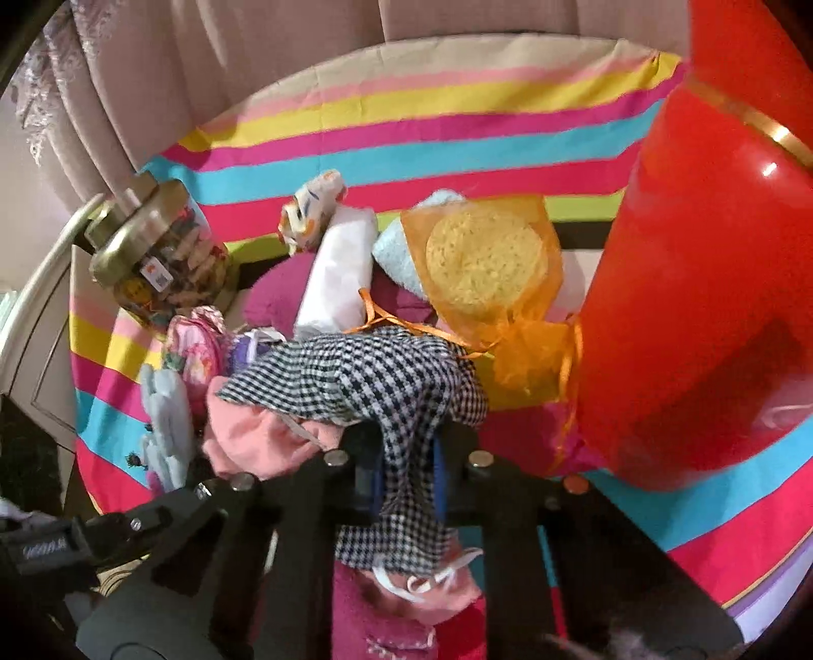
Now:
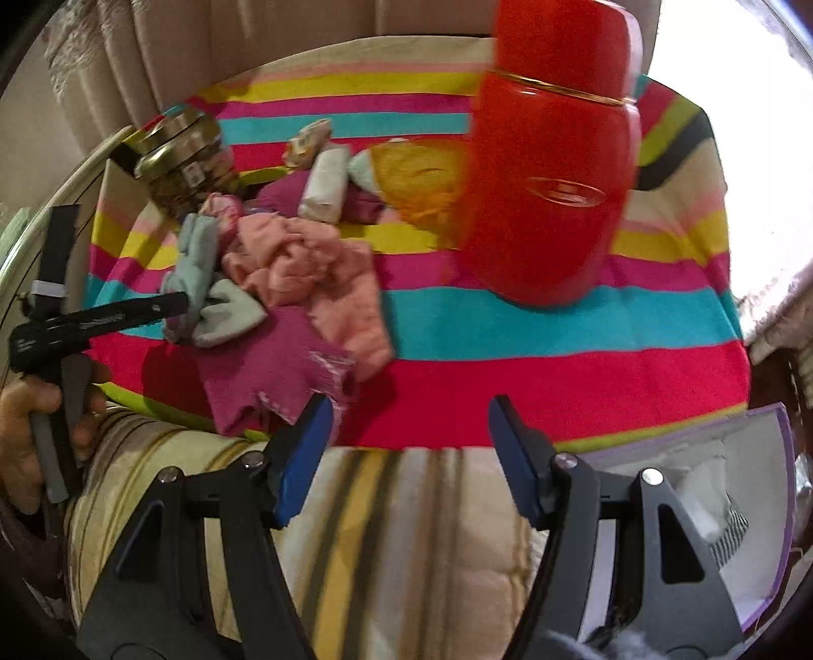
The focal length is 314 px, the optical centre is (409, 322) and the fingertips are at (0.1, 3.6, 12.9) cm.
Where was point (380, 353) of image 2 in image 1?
[462, 598]
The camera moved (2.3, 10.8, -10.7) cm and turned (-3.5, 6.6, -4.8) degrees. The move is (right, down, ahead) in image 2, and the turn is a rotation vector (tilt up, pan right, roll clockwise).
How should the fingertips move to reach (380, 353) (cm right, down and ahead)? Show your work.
In image 1: (462, 598)
Lens distortion: too large to triangulate
Depth ≈ 22.3 cm
Right of the camera = (x − centre x) × depth / focal length = (380 − 409) × 22.3 / 314 = -2.1 cm
Down from the camera = (y − centre y) × depth / focal length = (353 − 322) × 22.3 / 314 = 2.2 cm
Offset = (right, down, depth) − fingertips = (-2.1, 2.2, 22.3) − (0.1, 3.6, 12.9) = (-2.2, -1.4, 9.4) cm
Would closing now pinch that exact spot? no
